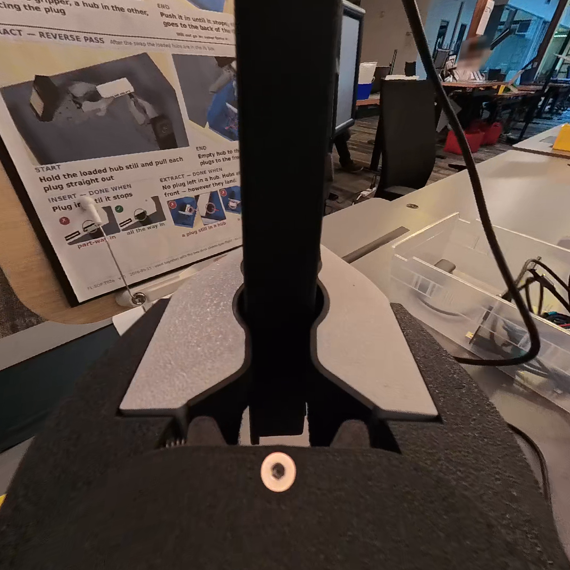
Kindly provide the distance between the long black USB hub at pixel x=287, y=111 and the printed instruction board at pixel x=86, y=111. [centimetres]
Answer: Approx. 24.9 cm.
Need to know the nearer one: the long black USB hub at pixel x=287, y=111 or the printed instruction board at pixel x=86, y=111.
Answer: The long black USB hub.
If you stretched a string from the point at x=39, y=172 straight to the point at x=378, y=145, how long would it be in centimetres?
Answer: Approx. 331.3 cm.
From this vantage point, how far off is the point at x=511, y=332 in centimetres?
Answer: Approx. 35.3 cm.
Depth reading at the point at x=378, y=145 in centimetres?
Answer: Approx. 297.9 cm.
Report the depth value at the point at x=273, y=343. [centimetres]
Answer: Approx. 9.2 cm.
